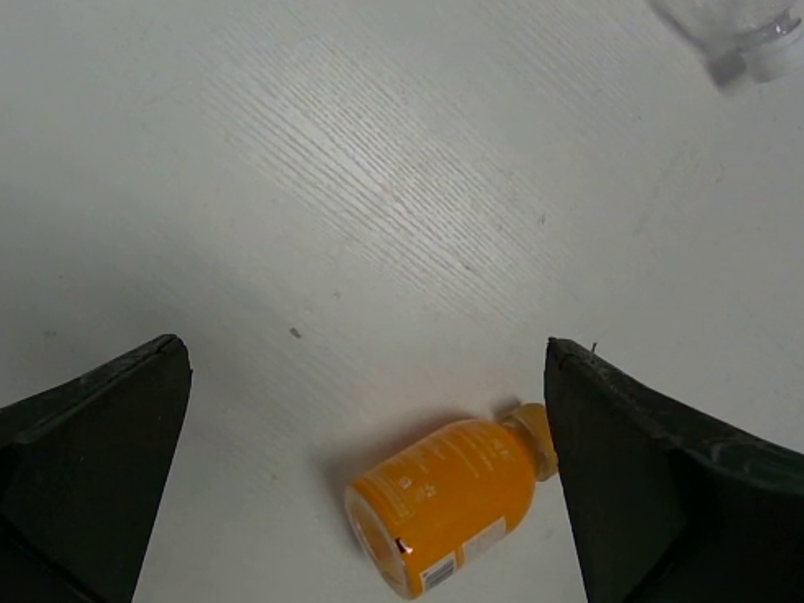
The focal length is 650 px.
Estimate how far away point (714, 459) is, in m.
0.078
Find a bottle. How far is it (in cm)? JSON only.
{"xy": [429, 508], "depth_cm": 29.4}
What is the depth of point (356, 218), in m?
0.342
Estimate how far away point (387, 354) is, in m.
0.353
